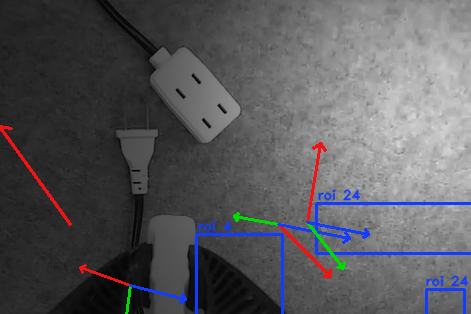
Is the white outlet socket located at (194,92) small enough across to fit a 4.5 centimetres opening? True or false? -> True.
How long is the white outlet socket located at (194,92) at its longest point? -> About 5.8 centimetres.
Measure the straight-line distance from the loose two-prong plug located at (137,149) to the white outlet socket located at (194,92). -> About 4.6 centimetres.
